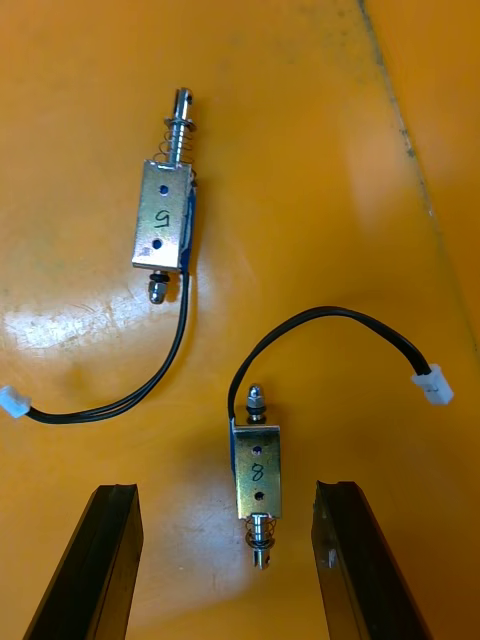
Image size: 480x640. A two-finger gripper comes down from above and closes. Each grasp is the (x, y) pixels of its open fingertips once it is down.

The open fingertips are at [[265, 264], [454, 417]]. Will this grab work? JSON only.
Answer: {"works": true}

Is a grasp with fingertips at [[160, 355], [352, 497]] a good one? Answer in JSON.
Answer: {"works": false, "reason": "blocked"}

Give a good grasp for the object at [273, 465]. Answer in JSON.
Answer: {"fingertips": [[194, 415], [426, 345]]}

